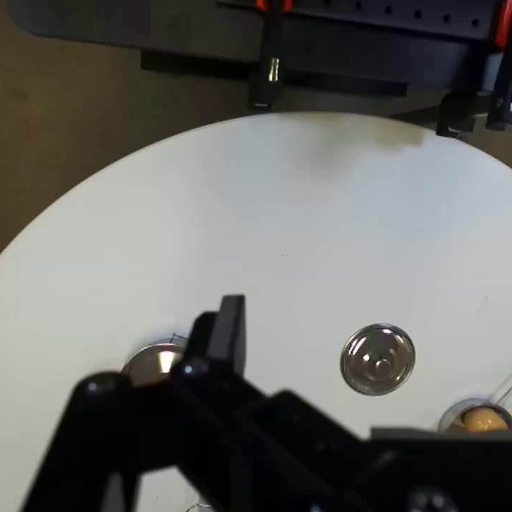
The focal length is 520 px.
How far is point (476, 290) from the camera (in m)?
0.644
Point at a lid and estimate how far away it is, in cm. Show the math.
Location: (377, 354)
Endpoints: (340, 359), (414, 359)
Size in the image = 414 - 340 = 74 px
Actual size ≈ 9.2 cm
Depth = focal length * actual size / size in the image = 520 * 9.2 / 74 = 64.6 cm
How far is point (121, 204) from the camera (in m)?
0.566
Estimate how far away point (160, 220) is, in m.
0.575
